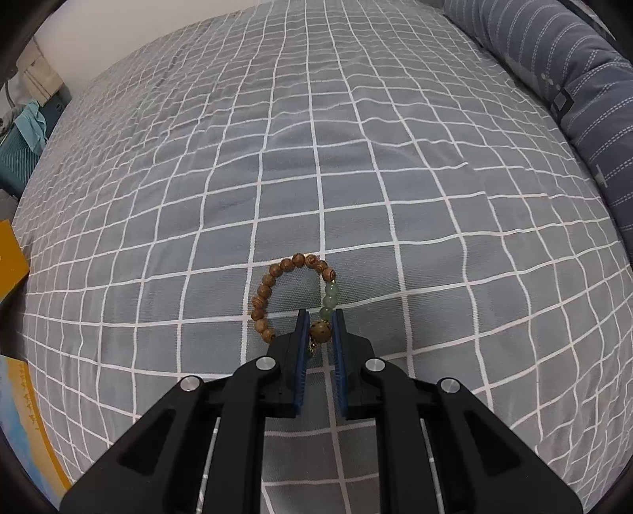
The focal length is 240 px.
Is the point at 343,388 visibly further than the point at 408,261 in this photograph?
No

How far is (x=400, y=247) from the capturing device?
159 mm

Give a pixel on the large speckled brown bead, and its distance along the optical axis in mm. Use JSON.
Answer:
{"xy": [320, 331], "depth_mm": 116}

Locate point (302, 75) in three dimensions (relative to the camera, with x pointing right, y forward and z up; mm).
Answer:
(-29, 277, 261)

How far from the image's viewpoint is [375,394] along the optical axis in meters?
0.070

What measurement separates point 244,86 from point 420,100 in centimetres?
24.3

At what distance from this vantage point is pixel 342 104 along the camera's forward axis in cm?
23.8

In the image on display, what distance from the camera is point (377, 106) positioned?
234 millimetres

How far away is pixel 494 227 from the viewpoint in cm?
16.1

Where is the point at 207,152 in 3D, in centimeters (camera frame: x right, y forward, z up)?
(-12.1, 21.9, 11.1)

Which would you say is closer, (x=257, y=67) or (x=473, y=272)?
(x=473, y=272)

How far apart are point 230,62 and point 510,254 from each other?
51.6cm

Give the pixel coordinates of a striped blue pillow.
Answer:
[573, 99]

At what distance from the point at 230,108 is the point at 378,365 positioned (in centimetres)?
31.9

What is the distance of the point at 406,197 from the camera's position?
178 millimetres

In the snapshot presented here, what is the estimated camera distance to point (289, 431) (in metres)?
0.113

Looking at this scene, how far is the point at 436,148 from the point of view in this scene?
20.3 centimetres

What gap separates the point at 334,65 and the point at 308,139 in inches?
7.73

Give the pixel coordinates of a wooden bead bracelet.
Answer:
(276, 288)

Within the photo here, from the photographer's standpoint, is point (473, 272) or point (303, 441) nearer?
point (303, 441)
